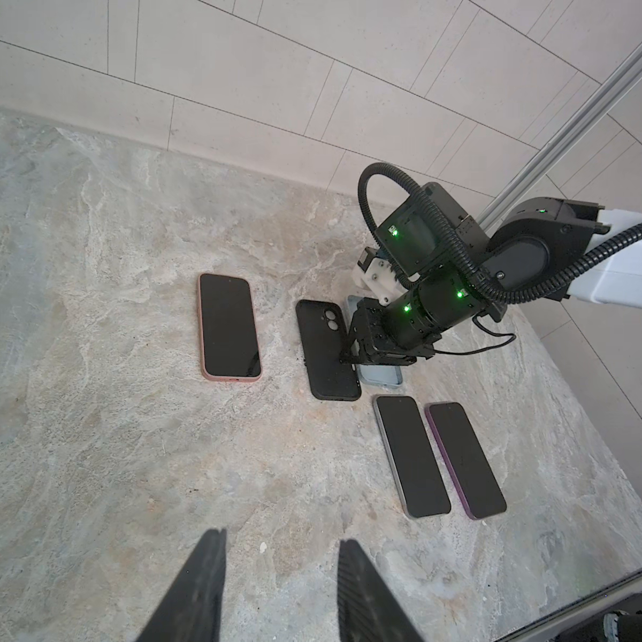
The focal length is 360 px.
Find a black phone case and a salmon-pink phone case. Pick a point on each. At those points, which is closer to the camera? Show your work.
Black phone case: at (335, 384), depth ≈ 47.9 cm
Salmon-pink phone case: at (213, 377), depth ≈ 41.9 cm
Depths: 41.9 < 47.9
Answer: salmon-pink phone case
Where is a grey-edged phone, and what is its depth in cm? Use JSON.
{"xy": [410, 453], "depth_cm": 46.7}
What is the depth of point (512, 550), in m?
0.46
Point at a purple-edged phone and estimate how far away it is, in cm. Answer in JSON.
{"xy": [466, 462], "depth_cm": 49.4}
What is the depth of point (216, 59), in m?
0.54
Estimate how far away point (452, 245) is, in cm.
33.1
